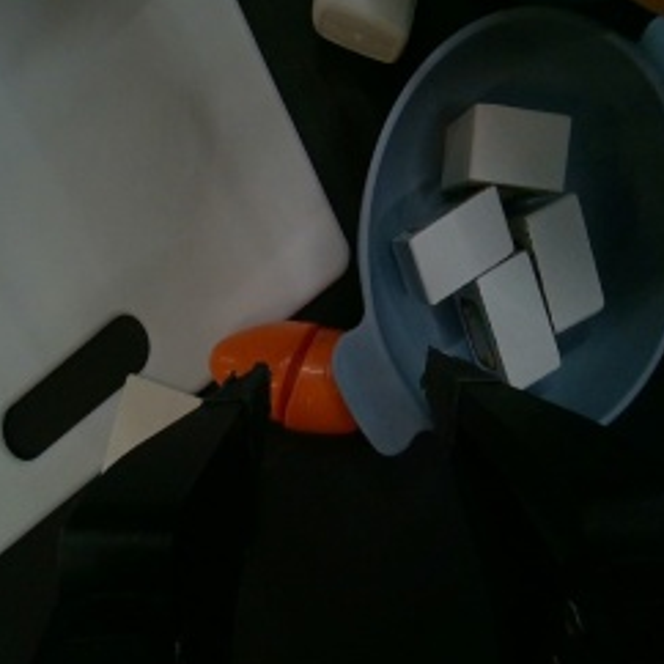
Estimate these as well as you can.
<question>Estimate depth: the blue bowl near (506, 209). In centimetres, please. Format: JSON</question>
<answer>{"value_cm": 16.4}</answer>
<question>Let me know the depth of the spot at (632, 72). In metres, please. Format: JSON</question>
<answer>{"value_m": 0.140}</answer>
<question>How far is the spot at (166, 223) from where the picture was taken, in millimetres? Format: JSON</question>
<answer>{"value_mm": 188}</answer>
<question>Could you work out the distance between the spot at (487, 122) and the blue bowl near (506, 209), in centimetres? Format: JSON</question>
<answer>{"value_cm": 3.0}</answer>
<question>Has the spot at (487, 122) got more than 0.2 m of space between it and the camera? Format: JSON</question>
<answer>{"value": false}</answer>
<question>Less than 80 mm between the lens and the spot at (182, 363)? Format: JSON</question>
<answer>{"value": false}</answer>
